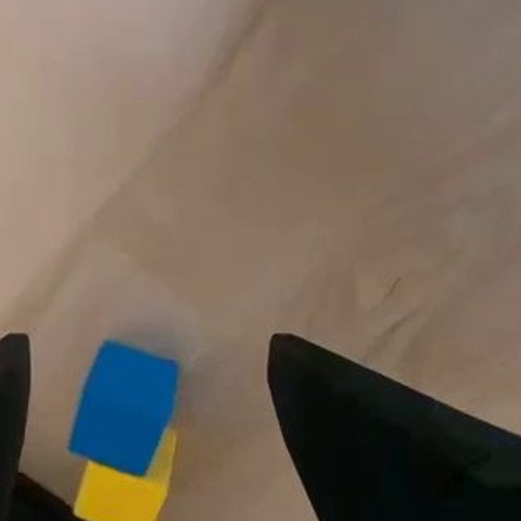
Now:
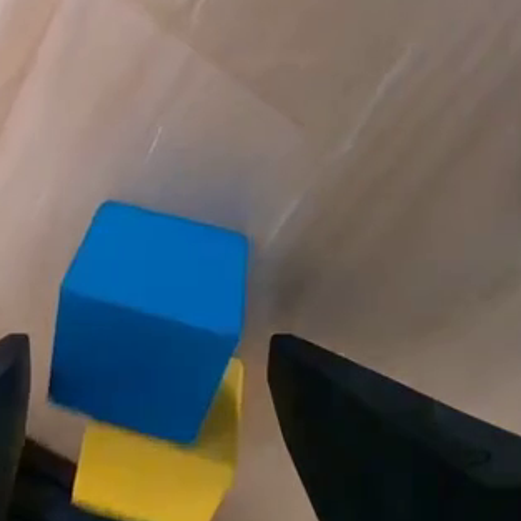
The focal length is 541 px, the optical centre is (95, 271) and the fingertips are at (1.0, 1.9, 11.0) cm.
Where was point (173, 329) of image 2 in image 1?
[135, 409]
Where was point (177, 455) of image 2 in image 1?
[135, 482]
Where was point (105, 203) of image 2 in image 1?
[105, 341]
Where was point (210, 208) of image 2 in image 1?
[159, 348]
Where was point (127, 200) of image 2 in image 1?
[116, 340]
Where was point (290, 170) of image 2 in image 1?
[198, 332]
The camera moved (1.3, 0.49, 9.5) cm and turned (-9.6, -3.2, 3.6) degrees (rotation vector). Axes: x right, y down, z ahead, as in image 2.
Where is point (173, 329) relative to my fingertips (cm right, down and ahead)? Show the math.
In image 1: (135, 409)
Lens distortion: small
Without the rotation = (135, 409) rotated by (9.6, 3.2, -3.6) degrees = (170, 313)
Disparity in y = 313 − 329 = -16 px
Pixels from centre = 313 − 271 = 42 px
Depth = (focal length × move down − pixels from centre × move ahead) / disparity = (541 × 0.49 − 42 × 9.5) / (-16) = (265.09 − 399) / (-16) = -133.91 / (-16) = 8.4 cm
Right of the camera = (x − centre x) × depth / focal length = (173 − 95) × 8.4 / 541 = 1.2 cm
Down from the camera = (y − centre y) × depth / focal length = (329 − 271) × 8.4 / 541 = 0.9 cm
Offset = (right, down, depth) − fingertips = (1.2, 0.9, 8.4) − (1.0, 1.9, 11.0) = (0.2, -1.0, -2.6) cm
Between the fingers? no
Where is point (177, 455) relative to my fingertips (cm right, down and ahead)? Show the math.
In image 1: (135, 482)
Lens distortion: small
Without the rotation = (135, 482) rotated by (9.6, 3.2, -3.6) degrees = (173, 380)
Disparity in y = 380 − 455 = -75 px
Pixels from centre = 380 − 271 = 109 px
Depth = (focal length × move down − pixels from centre × move ahead) / disparity = (541 × 0.49 − 109 × 9.5) / (-75) = (265.09 − 1035.5) / (-75) = -770.41 / (-75) = 10.3 cm
Right of the camera = (x − centre x) × depth / focal length = (177 − 95) × 10.3 / 541 = 1.6 cm
Down from the camera = (y − centre y) × depth / focal length = (455 − 271) × 10.3 / 541 = 3.5 cm
Offset = (right, down, depth) − fingertips = (1.6, 3.5, 10.3) − (1.0, 1.9, 11.0) = (0.6, 1.6, -0.7) cm
Between the fingers? maybe
